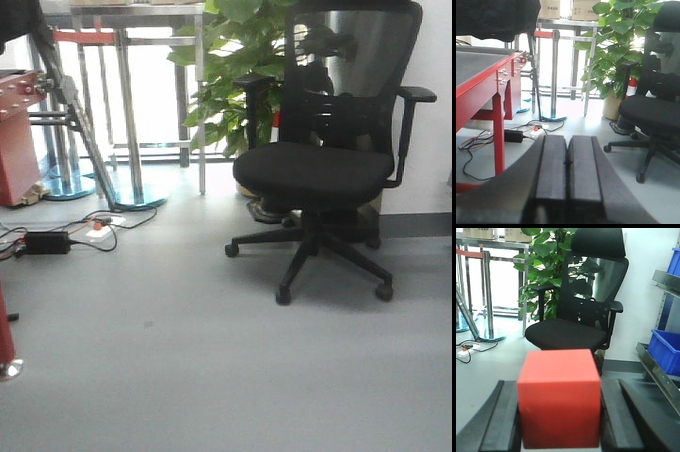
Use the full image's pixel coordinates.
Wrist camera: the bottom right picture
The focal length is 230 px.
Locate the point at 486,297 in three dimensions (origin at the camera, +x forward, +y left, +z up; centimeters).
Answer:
(224.7, 80.9, 42.4)

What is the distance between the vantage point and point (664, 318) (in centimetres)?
178.9

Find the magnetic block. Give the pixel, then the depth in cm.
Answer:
(560, 398), 8.6 cm

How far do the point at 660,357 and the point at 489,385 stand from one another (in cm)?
121.1

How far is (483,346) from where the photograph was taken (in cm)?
224.3

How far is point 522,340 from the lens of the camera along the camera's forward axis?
2482 millimetres

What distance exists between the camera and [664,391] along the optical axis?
1.395m

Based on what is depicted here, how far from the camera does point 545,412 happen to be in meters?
0.088

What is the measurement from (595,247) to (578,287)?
313 millimetres

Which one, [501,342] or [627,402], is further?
[501,342]

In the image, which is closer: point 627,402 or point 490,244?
point 627,402

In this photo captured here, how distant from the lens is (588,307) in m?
1.754

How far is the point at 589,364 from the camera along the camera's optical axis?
0.094 m

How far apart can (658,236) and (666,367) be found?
89.0 cm

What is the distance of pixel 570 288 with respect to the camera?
1793mm

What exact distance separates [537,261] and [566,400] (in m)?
2.278

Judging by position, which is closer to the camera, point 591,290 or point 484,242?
point 591,290

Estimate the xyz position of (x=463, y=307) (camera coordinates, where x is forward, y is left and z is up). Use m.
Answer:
(1.908, 0.880, 0.277)
